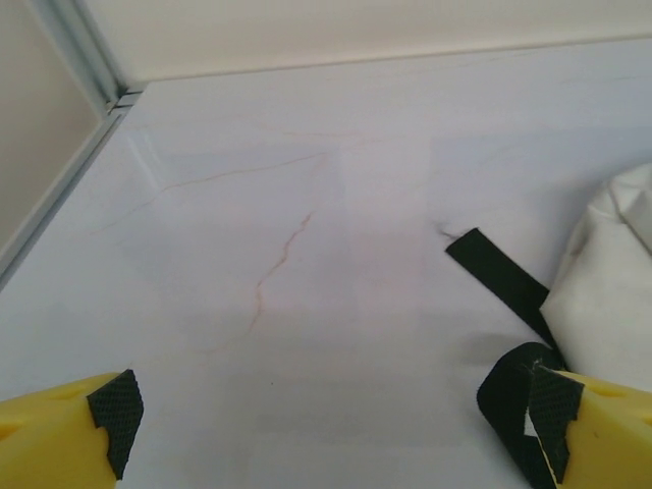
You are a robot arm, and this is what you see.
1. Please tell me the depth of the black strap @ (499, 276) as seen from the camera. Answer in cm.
I'd estimate 22.5 cm.
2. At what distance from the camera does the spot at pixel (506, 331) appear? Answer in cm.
The spot at pixel (506, 331) sits about 20.5 cm away.
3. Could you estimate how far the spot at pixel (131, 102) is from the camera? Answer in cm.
45.2 cm.
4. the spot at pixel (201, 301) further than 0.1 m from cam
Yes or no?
yes
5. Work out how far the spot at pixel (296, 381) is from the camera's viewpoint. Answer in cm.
About 20.3 cm.
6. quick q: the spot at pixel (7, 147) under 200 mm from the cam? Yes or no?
no
